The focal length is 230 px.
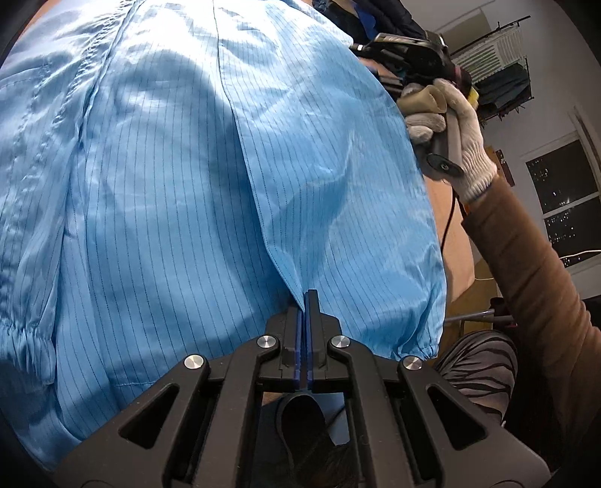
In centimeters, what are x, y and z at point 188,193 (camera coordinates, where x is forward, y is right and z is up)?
(10.3, -5.7, 2.2)

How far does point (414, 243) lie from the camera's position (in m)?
0.15

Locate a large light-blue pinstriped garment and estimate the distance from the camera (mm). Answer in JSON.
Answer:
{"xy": [180, 180], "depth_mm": 102}

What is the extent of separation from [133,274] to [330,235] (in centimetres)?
10.7

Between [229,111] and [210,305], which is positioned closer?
[210,305]

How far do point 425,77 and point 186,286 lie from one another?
248 mm

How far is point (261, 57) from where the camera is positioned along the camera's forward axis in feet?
0.49

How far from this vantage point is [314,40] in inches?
6.65

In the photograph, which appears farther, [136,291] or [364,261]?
[364,261]

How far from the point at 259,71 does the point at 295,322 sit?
17.9 centimetres

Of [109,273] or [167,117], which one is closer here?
[109,273]

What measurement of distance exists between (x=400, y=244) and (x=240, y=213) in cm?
10.6

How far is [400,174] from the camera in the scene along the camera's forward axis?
164mm

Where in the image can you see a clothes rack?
(503, 68)

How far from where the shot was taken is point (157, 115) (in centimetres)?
9.9

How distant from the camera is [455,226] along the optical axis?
363mm

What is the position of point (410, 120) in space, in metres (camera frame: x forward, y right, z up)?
(0.166, 0.093, 0.102)

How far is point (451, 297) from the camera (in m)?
0.29

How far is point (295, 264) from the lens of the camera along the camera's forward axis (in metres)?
0.12
